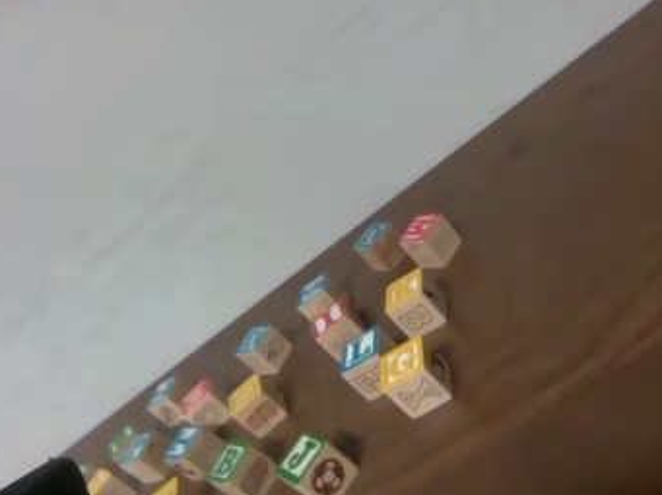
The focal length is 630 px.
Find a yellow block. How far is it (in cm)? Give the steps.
Pixel: (402, 362)
Opposite edges: (381, 375), (424, 349)
Span in the image = sqrt((424 - 381)^2 + (375 - 349)^2) = 50 px
Actual span: about 3.0 cm
Distance = focal length * actual span / span in the image = 630 * 3.0 / 50 = 37.8 cm
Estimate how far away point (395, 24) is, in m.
0.542
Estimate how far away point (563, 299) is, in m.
0.360
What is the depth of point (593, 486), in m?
0.266
